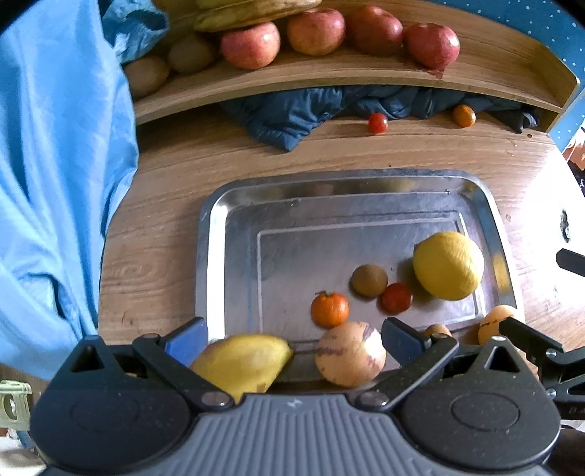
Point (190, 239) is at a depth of 25.3 cm.
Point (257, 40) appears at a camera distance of 20.4 cm.
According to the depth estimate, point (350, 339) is 17.3 cm from the camera.
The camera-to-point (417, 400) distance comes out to 5.5 cm.
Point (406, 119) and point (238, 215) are 24.0 cm apart.
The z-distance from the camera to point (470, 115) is 27.0 cm.
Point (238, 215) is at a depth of 25.6 cm.
